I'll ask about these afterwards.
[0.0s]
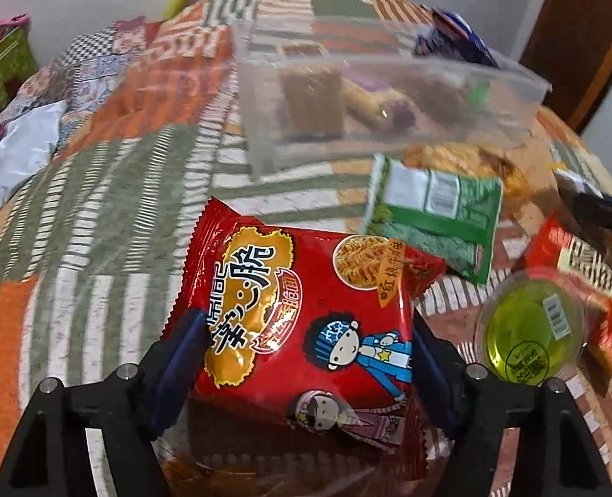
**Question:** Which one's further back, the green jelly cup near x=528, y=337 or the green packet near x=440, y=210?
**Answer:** the green packet

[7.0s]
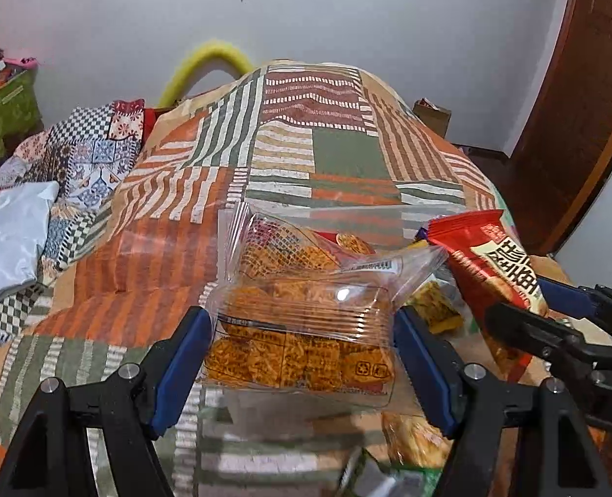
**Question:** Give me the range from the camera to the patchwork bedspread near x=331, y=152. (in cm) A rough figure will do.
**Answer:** 42 centimetres

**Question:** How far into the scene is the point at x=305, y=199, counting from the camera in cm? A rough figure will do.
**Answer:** 34 centimetres

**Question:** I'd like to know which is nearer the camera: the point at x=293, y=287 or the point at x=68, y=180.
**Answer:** the point at x=293, y=287

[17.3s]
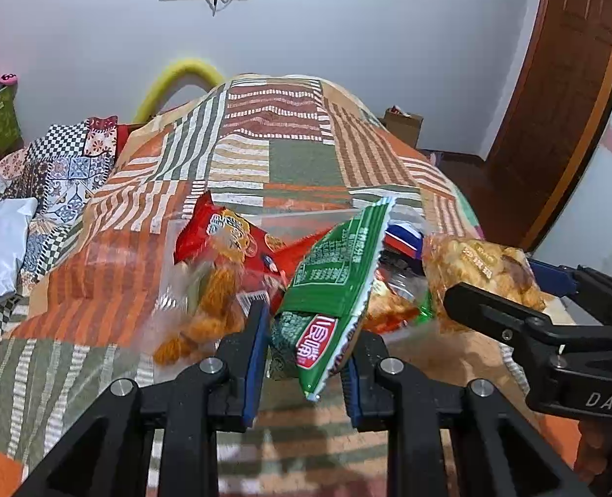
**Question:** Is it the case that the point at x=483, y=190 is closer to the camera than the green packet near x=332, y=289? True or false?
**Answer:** false

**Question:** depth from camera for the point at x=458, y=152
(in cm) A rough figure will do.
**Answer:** 202 centimetres

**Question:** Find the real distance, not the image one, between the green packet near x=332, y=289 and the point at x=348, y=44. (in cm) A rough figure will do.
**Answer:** 159 centimetres

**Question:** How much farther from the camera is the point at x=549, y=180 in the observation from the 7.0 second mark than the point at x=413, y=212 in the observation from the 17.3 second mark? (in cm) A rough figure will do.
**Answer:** 110 centimetres

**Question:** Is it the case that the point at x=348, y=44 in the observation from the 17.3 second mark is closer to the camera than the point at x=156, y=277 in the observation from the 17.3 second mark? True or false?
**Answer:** false

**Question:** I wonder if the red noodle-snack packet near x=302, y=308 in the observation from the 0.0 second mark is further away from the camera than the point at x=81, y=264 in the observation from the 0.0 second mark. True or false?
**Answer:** false

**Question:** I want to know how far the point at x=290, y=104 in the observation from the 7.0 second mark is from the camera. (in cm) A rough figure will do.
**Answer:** 47 centimetres

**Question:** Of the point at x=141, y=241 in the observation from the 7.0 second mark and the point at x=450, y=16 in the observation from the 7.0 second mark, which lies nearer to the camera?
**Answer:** the point at x=141, y=241 in the observation from the 7.0 second mark

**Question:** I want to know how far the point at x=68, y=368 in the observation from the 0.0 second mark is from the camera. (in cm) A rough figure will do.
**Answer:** 11 centimetres

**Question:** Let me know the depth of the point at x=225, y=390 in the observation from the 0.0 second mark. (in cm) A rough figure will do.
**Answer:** 9 centimetres

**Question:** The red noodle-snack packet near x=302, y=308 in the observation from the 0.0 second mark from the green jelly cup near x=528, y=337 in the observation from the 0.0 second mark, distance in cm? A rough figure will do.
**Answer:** 10 centimetres

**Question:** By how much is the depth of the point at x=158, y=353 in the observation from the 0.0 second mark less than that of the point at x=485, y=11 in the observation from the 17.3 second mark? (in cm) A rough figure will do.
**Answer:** 110 centimetres

